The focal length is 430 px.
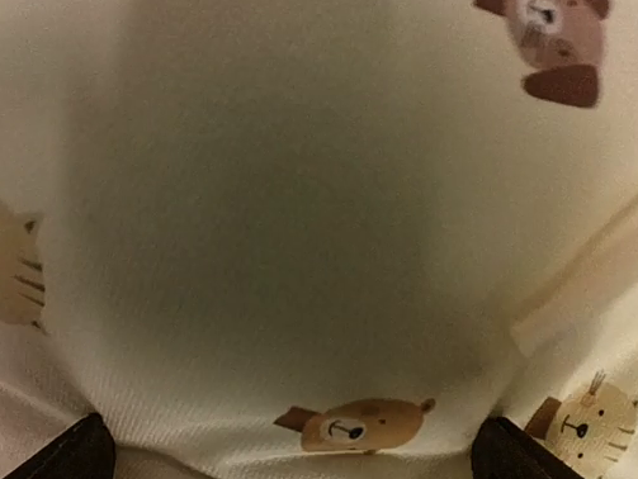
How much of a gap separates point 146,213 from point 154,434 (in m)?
0.052

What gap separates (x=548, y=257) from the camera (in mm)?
85

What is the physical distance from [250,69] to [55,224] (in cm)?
5.1

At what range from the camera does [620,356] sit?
89 mm

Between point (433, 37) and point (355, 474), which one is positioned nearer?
point (433, 37)

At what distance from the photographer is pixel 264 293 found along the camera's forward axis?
0.277ft

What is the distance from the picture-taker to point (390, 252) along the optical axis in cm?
8.4

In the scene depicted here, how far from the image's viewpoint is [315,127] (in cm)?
7.6

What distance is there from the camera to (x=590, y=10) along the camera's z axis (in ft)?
0.230

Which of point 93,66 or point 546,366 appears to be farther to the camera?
point 546,366

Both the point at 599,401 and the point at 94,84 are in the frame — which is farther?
the point at 599,401

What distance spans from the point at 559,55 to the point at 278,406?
96 mm

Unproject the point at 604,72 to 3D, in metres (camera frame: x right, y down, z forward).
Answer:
(0.061, -0.035, 0.074)

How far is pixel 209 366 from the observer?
0.088 metres

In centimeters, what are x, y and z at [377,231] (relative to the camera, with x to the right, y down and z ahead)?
(1.1, -0.2, 8.2)

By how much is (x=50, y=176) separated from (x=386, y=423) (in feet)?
0.301

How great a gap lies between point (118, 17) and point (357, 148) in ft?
0.171

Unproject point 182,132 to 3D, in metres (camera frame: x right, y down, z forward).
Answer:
(-0.025, -0.020, 0.075)

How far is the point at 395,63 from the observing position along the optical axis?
0.241ft

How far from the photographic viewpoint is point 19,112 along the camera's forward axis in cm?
7.1

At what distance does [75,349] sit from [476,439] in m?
0.099
